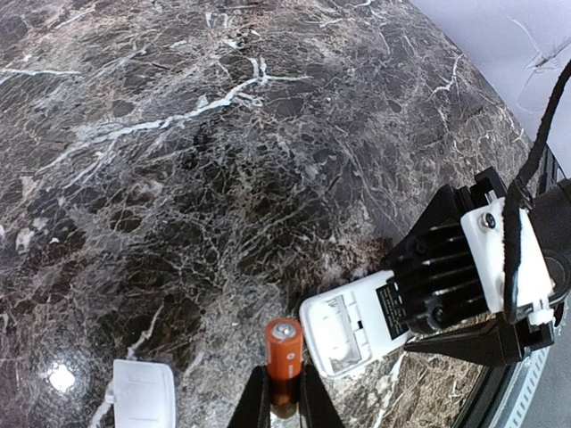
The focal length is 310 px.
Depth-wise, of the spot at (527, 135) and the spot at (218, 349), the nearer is the spot at (218, 349).
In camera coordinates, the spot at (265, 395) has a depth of 73mm.
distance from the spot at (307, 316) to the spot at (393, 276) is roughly 68mm
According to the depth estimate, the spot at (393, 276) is 197mm from the camera.
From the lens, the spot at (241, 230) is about 191mm away.
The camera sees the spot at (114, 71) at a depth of 196mm.
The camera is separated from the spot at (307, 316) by 174mm.
